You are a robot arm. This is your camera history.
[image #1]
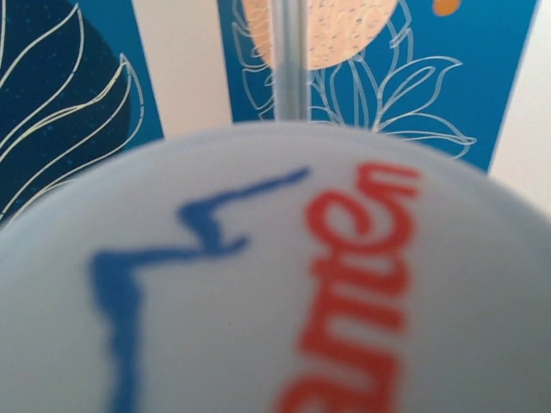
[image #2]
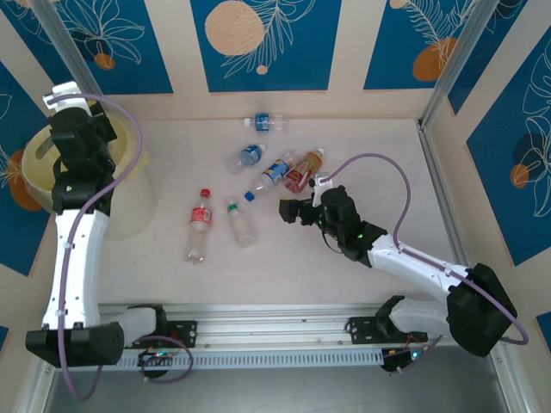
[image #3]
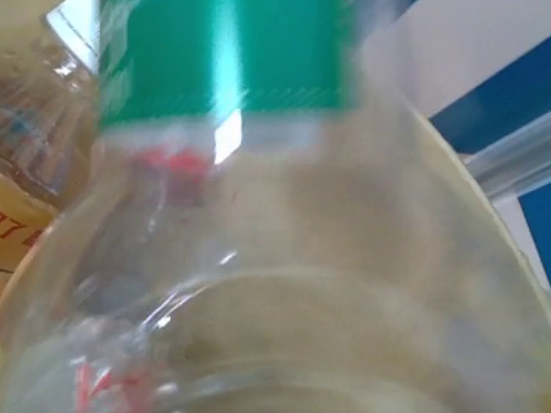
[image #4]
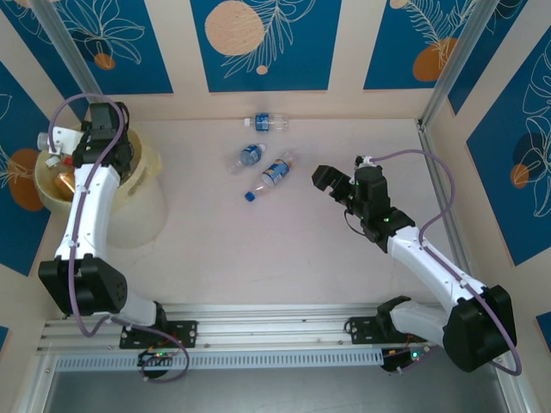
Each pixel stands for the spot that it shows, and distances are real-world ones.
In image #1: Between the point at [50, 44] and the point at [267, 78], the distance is 28 centimetres.
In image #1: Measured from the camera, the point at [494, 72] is 38 centimetres away.
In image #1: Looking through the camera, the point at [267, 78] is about 46 centimetres away.
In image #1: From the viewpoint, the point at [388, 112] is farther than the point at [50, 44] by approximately 23 centimetres.
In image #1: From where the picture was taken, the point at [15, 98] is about 21 centimetres away.
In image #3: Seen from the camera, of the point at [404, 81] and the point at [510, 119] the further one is the point at [510, 119].
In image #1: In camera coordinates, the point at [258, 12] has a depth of 41 centimetres.
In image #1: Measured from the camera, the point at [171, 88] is 32 centimetres away.
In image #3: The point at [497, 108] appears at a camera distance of 41 centimetres.
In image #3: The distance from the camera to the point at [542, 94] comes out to 41 centimetres.
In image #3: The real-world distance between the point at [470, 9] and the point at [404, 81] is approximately 7 centimetres.
